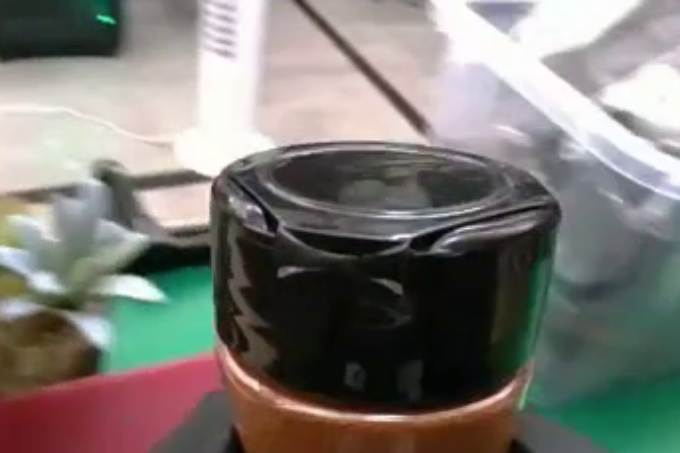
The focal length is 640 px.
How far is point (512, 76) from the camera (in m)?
0.261
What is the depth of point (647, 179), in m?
0.214
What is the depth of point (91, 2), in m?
2.315
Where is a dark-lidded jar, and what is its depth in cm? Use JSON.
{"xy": [384, 246], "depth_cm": 6.6}
